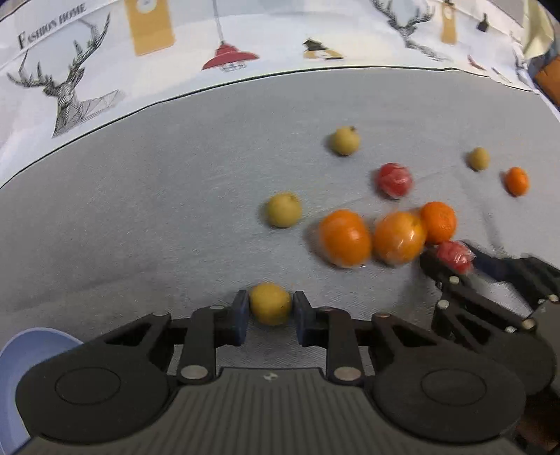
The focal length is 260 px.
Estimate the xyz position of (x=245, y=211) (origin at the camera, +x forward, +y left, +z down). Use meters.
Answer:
(0.198, 0.021, -0.017)

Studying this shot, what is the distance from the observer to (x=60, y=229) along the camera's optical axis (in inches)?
7.29

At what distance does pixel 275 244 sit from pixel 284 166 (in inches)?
2.92

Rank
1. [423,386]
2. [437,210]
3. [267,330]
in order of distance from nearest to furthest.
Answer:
1. [423,386]
2. [267,330]
3. [437,210]

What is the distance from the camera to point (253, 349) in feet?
0.500

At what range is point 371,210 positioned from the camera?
0.201 metres

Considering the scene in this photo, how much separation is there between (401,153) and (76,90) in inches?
17.62

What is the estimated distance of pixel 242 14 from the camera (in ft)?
0.947

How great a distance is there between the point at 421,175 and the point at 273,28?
0.313 m

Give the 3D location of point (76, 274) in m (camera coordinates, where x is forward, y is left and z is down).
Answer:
(0.168, 0.162, 0.033)

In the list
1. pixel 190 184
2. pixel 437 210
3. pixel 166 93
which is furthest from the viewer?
pixel 166 93

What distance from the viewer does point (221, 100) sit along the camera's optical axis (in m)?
0.263

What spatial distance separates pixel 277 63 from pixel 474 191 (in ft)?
0.977

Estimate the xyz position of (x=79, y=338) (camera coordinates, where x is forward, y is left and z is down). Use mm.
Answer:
(146, 147, 80)

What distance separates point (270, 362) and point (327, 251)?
8.3 cm

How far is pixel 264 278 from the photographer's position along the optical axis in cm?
17.4

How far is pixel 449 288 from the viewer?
13.0 centimetres

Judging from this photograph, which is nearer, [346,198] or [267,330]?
[267,330]

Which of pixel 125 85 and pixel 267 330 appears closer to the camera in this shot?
pixel 267 330

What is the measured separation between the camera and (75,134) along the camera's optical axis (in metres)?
0.248

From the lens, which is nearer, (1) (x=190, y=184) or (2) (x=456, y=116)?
(1) (x=190, y=184)

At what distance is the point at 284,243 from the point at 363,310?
7.3cm

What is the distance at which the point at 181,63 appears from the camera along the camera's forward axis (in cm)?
29.5
